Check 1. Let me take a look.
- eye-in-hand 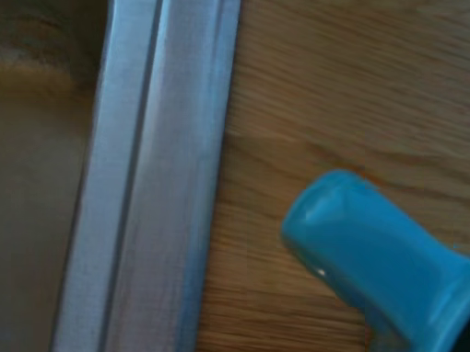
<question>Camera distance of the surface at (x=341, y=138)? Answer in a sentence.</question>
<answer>The surface at (x=341, y=138) sits about 7.4in away.</answer>
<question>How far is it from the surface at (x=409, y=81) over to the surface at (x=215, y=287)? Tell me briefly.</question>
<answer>approx 3.8in</answer>
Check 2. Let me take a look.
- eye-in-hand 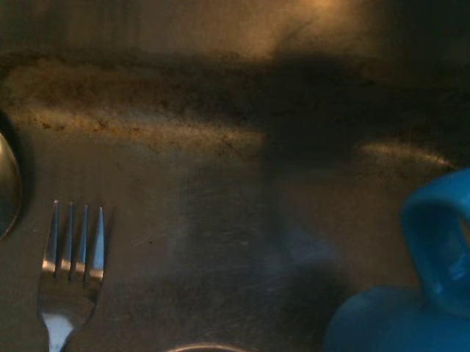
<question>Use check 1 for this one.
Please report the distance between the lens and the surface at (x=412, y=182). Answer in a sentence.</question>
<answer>It's roughly 7.3in from the lens.</answer>
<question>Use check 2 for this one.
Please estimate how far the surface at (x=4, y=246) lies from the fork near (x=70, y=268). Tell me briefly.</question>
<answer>Around 1.3in, point to point.</answer>
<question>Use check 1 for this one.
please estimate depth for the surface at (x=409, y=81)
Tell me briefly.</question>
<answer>Roughly 7.6in from the viewpoint.</answer>
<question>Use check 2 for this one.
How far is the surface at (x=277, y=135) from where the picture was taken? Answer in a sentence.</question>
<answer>I'd estimate 8.7in.</answer>
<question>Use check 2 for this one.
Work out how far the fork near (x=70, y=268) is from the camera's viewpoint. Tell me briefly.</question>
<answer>Looks like 8.1in.</answer>
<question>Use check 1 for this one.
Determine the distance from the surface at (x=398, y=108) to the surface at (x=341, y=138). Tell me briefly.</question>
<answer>Roughly 0.9in in a straight line.</answer>
